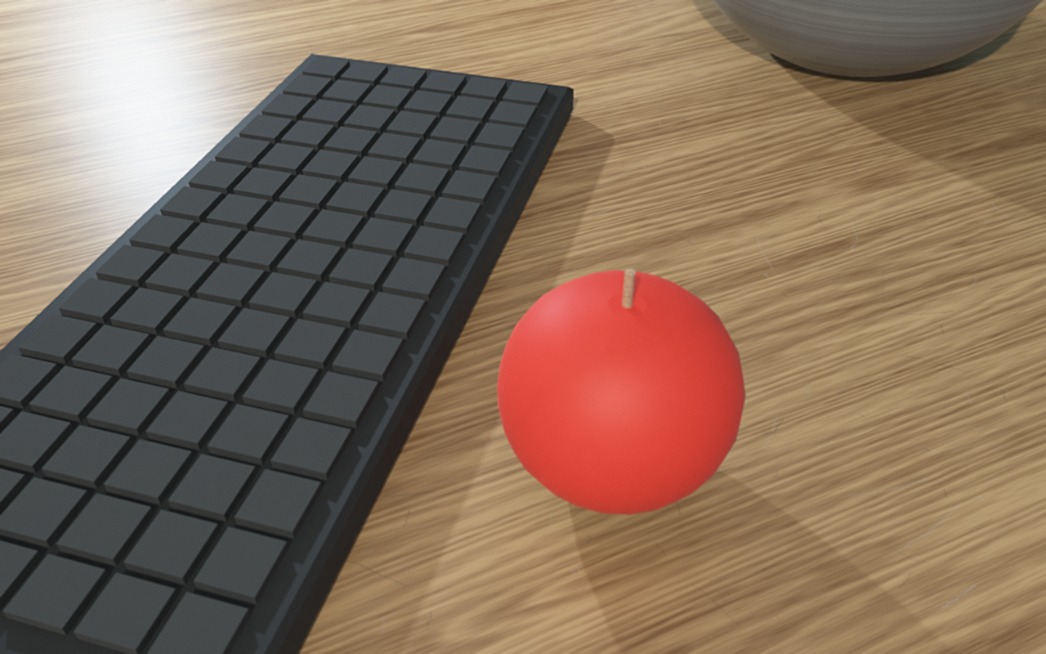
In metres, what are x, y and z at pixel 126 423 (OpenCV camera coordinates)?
(-0.110, 0.027, 0.250)

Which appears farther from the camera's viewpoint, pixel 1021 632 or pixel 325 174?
pixel 325 174

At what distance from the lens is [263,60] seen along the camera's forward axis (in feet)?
1.499

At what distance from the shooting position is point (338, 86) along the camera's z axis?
39.9 centimetres

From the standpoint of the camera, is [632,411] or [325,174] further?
[325,174]

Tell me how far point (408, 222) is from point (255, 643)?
16.3cm

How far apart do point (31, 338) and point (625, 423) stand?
0.188 meters

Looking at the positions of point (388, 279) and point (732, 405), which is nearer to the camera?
point (732, 405)

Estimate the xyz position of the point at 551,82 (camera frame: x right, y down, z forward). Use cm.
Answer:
(1.4, -11.8, 43.6)

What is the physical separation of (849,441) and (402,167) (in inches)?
7.57

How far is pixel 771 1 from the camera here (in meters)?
0.391

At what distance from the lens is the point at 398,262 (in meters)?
0.304

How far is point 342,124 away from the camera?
1.245 ft

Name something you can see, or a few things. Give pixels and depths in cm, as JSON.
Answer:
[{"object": "keyboard", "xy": [254, 361], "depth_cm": 26.8}]

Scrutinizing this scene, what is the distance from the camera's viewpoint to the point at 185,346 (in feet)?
0.898

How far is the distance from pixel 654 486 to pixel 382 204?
0.162 metres

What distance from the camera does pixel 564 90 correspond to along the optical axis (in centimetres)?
40.1

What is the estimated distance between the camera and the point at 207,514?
0.230 meters
